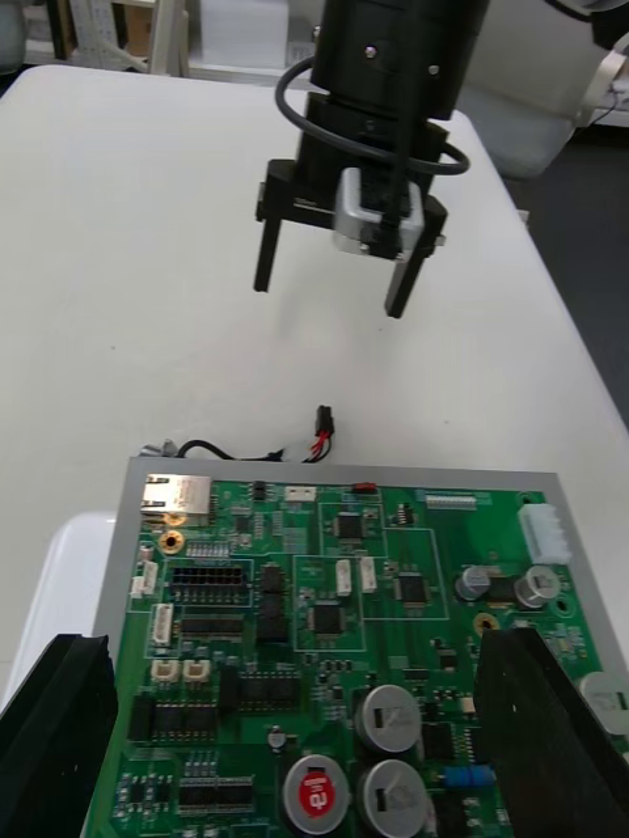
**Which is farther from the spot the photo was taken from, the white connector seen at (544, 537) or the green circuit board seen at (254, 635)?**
The white connector, by depth.

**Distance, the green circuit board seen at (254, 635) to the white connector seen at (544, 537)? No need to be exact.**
roughly 12 cm

